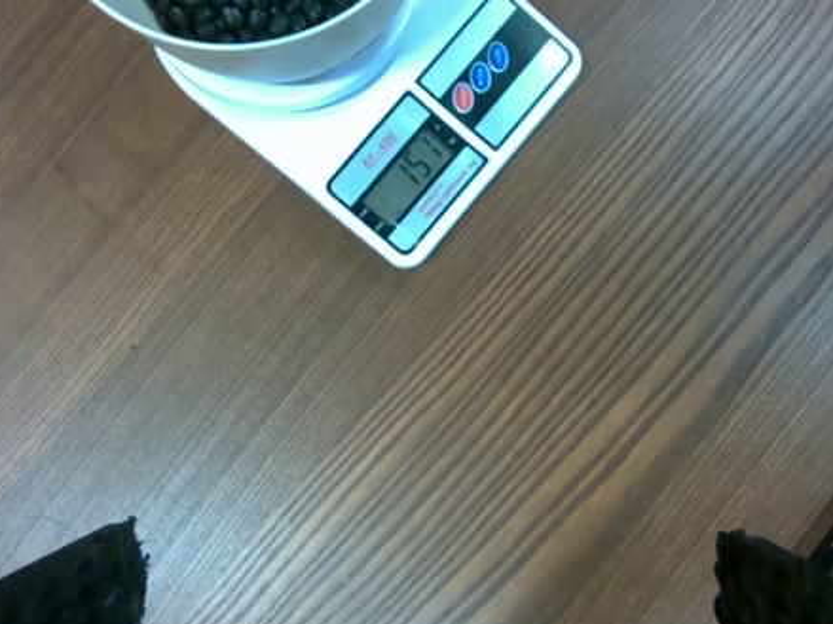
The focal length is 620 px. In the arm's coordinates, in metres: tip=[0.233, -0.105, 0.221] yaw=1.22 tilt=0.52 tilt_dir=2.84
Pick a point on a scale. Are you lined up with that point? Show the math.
Scale: at (393, 133)
Going straight down, the gripper lands at: (454, 434)
Error right in the picture ≈ -0.031 m
Error up in the picture ≈ 0.156 m
Picture right, in the arm's axes = (cos(yaw), sin(yaw)) = (cos(1.22), sin(1.22)) = (0.344, 0.939)
Picture up, in the arm's axes = (-sin(yaw), cos(yaw)) = (-0.939, 0.344)
Move = error right · picture right + error up · picture up = -0.031 · (0.344, 0.939) + 0.156 · (-0.939, 0.344) = (-0.157, 0.025) m
Target = tip + move = (0.233, -0.105) + (-0.157, 0.025) = (0.076, -0.080) m
Distance to move = √((-0.157)² + 0.025²) = 0.159 m
Lined up (within 0.02 m)? 0.159 ≥ 0.02, so no
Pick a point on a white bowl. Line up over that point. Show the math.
White bowl: at (293, 57)
Going straight down, the gripper lands at: (454, 434)
Error right in the picture ≈ -0.067 m
Error up in the picture ≈ 0.162 m
Picture right, in the arm's axes = (cos(yaw), sin(yaw)) = (cos(1.22), sin(1.22)) = (0.344, 0.939)
Picture up, in the arm's axes = (-sin(yaw), cos(yaw)) = (-0.939, 0.344)
Move = error right · picture right + error up · picture up = -0.067 · (0.344, 0.939) + 0.162 · (-0.939, 0.344) = (-0.175, -0.007) m
Target = tip + move = (0.233, -0.105) + (-0.175, -0.007) = (0.058, -0.112) m
Distance to move = √((-0.175)² + (-0.007)²) = 0.175 m
Lined up before moving (within 0.02 m)? 0.175 ≥ 0.02, so no
